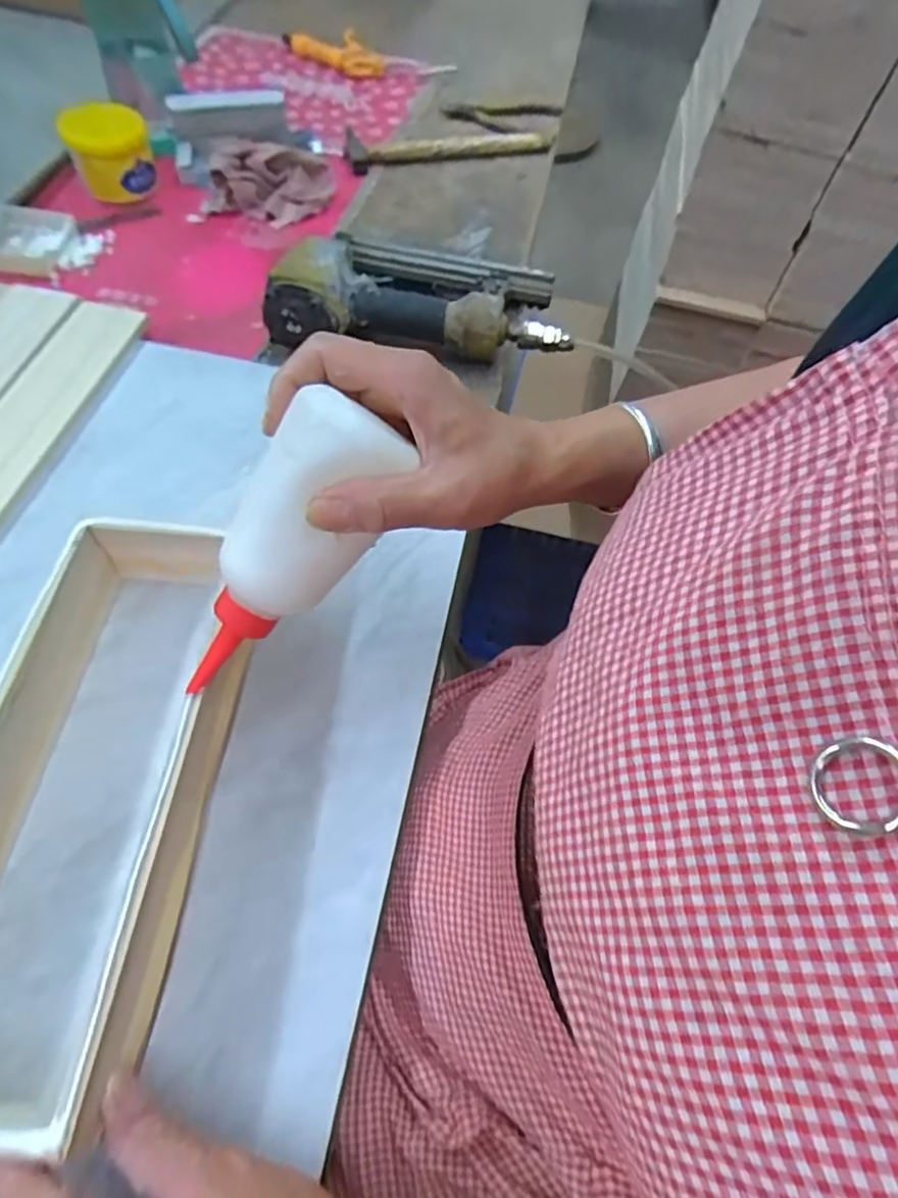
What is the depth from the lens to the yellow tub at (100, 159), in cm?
63.8
